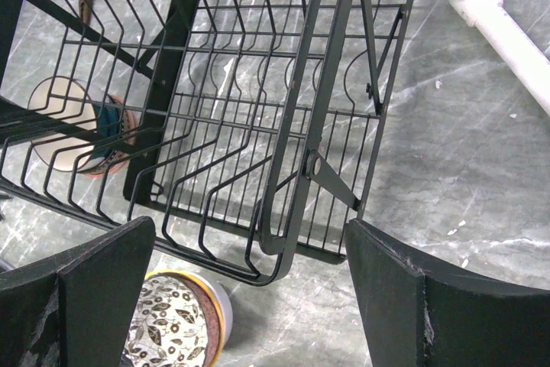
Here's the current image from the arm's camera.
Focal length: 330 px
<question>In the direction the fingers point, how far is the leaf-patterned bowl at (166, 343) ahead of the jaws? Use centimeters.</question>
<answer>approximately 2.1 centimeters</answer>
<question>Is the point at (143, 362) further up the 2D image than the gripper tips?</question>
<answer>no</answer>
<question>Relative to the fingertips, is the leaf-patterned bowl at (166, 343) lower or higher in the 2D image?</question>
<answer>lower</answer>
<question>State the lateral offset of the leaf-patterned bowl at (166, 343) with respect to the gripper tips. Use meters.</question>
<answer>0.105 meters to the left</answer>
